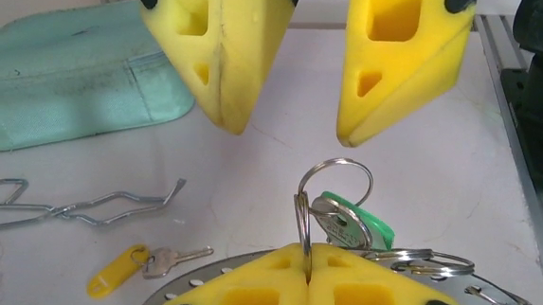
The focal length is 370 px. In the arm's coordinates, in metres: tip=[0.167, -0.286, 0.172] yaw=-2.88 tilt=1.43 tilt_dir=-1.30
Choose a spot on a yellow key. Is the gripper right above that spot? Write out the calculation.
Yellow key: at (127, 263)
Where the gripper would land: below the image
Offset right in the image ≈ -0.156 m
Offset up in the image ≈ 0.120 m
Image right, in the arm's axes = (cos(yaw), sin(yaw)) = (cos(-2.88), sin(-2.88)) = (-0.966, -0.259)
Image up, in the arm's axes = (-sin(yaw), cos(yaw)) = (0.259, -0.966)
Move = offset right · image right + offset up · image up = -0.156 · (-0.966, -0.259) + 0.120 · (0.259, -0.966) = (0.182, -0.076) m
New position = tip + move = (0.167, -0.286) + (0.182, -0.076) = (0.349, -0.362) m
Distance to move = √(0.182² + (-0.076)²) = 0.197 m
Lined up (within 0.02 m)? 0.197 ≥ 0.02, so no
